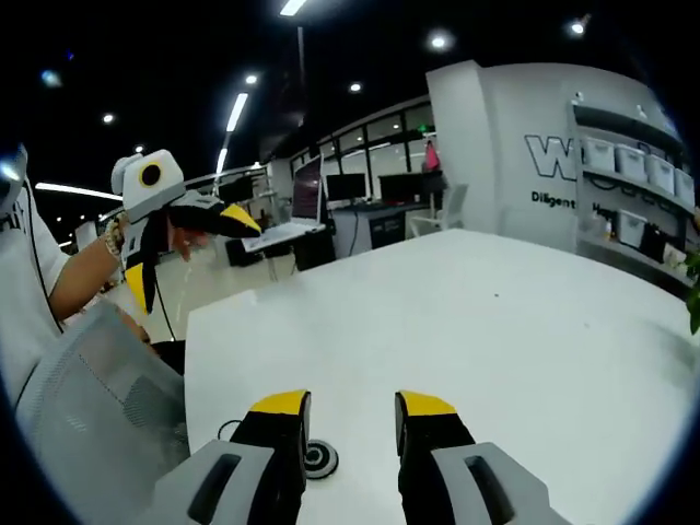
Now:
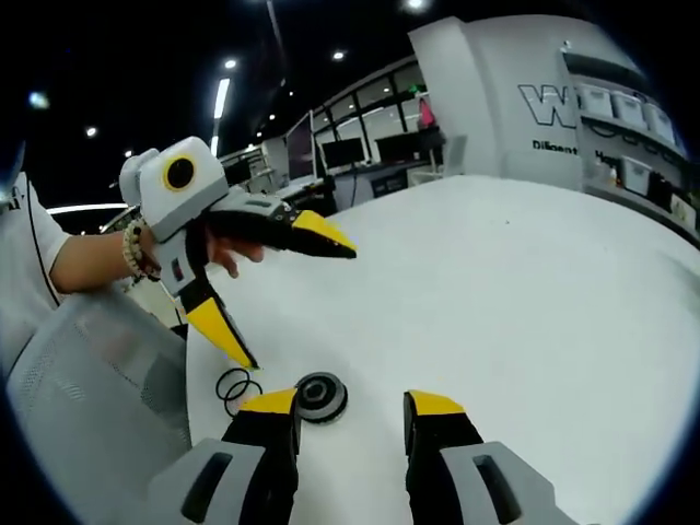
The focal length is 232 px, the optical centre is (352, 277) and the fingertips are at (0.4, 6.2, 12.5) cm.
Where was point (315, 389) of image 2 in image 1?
[313, 455]
